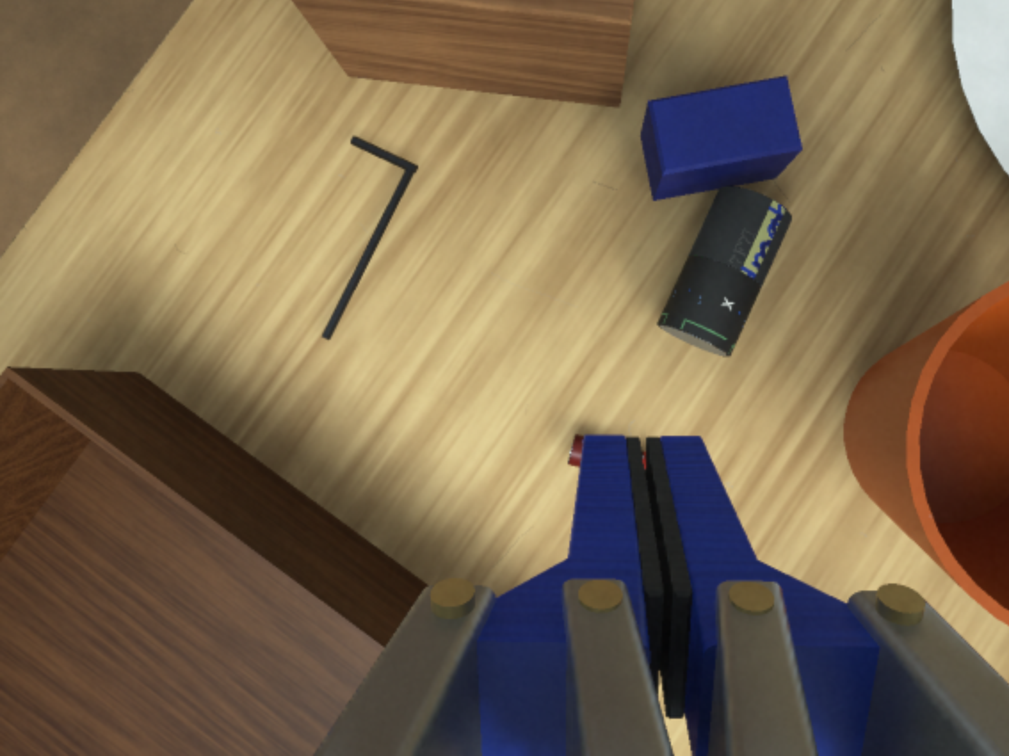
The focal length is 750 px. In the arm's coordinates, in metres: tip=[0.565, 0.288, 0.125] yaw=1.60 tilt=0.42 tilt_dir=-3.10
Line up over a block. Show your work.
Block: pixel (719, 137)
Going straight down, the gripper lands at: (609, 435)
Gap right in the picture ≈ 0.032 m
Gap up in the picture ≈ 0.092 m
Picture right, in the arm's axes = (cos(yaw), sin(yaw)) = (cos(1.60), sin(1.60)) = (-0.029, 1.000)
Picture up, in the arm's axes = (-sin(yaw), cos(yaw)) = (-1.000, -0.029)
Move = gap right × picture right + gap up × picture up = 0.032 × (-0.029, 1.000) + 0.092 × (-1.000, -0.029) = (-0.093, 0.029) m
Goal = tip + move = (0.565, 0.288) + (-0.093, 0.029) = (0.472, 0.317) m
Length of the move = √((-0.093)² + 0.029²) = 0.097 m
Lined up to begin with (within 0.02 m)? 0.097 ≥ 0.02, so no
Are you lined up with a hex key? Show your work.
Hex key: pixel (378, 232)
Going straight down, the gripper lands at: (609, 435)
Gap right in the picture ≈ -0.080 m
Gap up in the picture ≈ 0.069 m
Picture right, in the arm's axes = (cos(yaw), sin(yaw)) = (cos(1.60), sin(1.60)) = (-0.029, 1.000)
Picture up, in the arm's axes = (-sin(yaw), cos(yaw)) = (-1.000, -0.029)
Move = gap right × picture right + gap up × picture up = -0.080 × (-0.029, 1.000) + 0.069 × (-1.000, -0.029) = (-0.067, -0.082) m
Goal = tip + move = (0.565, 0.288) + (-0.067, -0.082) = (0.498, 0.206) m
Length of the move = √((-0.067)² + (-0.082)²) = 0.106 m
Lined up (within 0.02 m)? 0.106 ≥ 0.02, so no
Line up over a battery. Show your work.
Battery: pixel (725, 269)
Going straight down, the gripper lands at: (609, 435)
Gap right in the picture ≈ 0.035 m
Gap up in the picture ≈ 0.053 m
Picture right, in the arm's axes = (cos(yaw), sin(yaw)) = (cos(1.60), sin(1.60)) = (-0.029, 1.000)
Picture up, in the arm's axes = (-sin(yaw), cos(yaw)) = (-1.000, -0.029)
Move = gap right × picture right + gap up × picture up = 0.035 × (-0.029, 1.000) + 0.053 × (-1.000, -0.029) = (-0.054, 0.033) m
Goal = tip + move = (0.565, 0.288) + (-0.054, 0.033) = (0.511, 0.321) m
Length of the move = √((-0.054)² + 0.033²) = 0.063 m
Lined up to begin with (within 0.02 m)? 0.063 ≥ 0.02, so no
